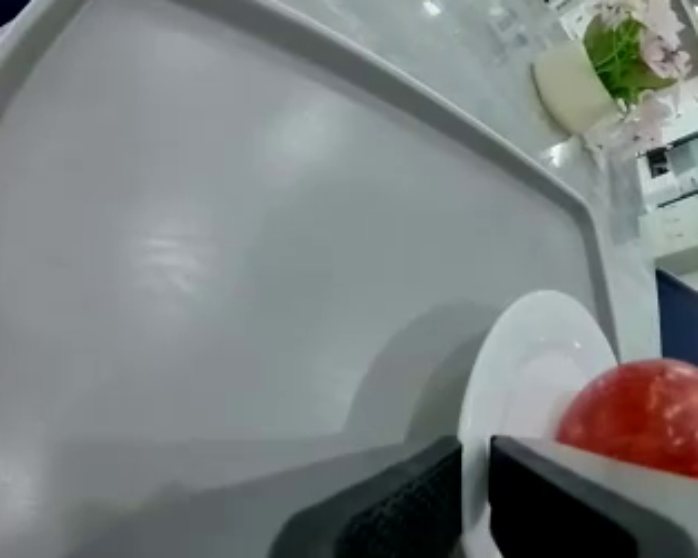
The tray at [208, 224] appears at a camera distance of 11.8 cm.
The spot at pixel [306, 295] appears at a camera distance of 12.8 cm.
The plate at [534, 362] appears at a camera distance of 12.5 cm.
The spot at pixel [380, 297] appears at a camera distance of 14.2 cm.
